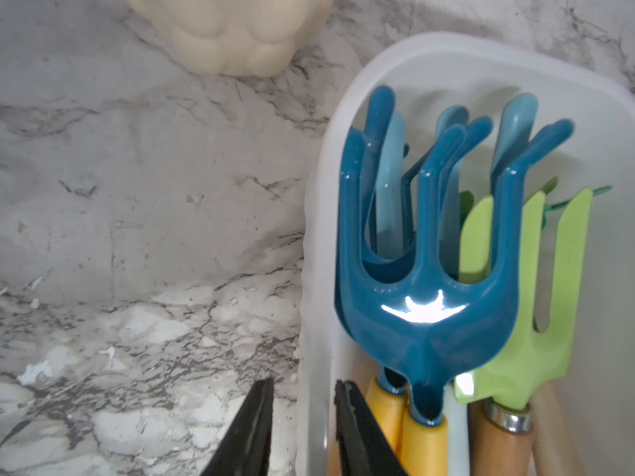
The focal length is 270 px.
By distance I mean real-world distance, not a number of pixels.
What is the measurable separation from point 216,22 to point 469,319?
13.1 centimetres

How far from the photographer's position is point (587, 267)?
0.433 feet

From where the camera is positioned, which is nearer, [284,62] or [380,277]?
[380,277]

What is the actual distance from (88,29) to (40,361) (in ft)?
0.46

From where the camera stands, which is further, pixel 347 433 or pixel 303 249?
pixel 303 249

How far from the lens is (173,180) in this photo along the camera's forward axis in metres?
0.12

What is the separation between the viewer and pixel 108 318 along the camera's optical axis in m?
0.12

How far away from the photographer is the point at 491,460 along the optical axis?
0.395ft

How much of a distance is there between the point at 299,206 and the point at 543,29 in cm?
20.7

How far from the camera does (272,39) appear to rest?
0.10m

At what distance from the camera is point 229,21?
0.09m

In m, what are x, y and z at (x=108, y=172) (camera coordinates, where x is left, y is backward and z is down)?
(0.095, -0.117, -0.028)

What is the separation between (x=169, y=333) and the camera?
0.13m

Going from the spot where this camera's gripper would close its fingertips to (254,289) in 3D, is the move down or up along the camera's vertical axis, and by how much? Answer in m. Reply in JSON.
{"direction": "up", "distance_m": 0.027}

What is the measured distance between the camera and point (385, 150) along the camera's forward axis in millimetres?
105

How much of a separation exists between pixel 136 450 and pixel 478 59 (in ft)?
0.71

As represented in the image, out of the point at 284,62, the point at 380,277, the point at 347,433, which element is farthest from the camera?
the point at 284,62

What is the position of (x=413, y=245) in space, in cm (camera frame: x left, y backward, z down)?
(-3.5, -10.1, 0.3)

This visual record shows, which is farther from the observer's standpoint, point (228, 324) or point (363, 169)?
point (228, 324)

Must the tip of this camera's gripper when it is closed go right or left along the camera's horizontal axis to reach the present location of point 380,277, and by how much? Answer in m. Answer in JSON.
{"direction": "right", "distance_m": 0.028}

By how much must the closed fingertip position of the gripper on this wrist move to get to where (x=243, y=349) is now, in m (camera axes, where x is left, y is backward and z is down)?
(0.034, -0.043, 0.003)

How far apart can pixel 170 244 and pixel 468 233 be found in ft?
0.43

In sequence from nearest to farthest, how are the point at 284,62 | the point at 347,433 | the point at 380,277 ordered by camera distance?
the point at 347,433, the point at 380,277, the point at 284,62

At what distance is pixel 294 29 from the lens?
104mm

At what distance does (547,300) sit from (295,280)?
0.11m

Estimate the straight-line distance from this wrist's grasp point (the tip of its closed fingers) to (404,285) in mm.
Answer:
51

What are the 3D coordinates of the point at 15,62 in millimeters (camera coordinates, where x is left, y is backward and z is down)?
(126, -106, -69)
